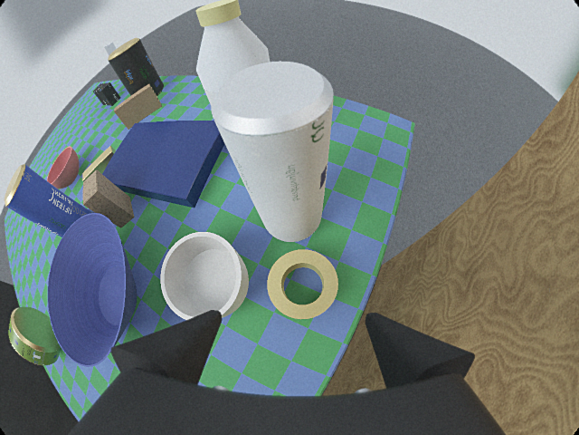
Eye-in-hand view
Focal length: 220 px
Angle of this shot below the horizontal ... 66 deg
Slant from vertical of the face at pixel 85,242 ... 35 deg
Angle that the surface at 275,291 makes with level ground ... 0 deg
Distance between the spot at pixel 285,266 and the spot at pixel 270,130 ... 11.5 cm
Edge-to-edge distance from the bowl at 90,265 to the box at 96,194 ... 0.7 cm
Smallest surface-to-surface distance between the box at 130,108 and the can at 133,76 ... 3.3 cm
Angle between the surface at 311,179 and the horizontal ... 90 deg
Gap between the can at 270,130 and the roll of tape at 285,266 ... 1.1 cm
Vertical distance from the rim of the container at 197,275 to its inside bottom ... 2.9 cm
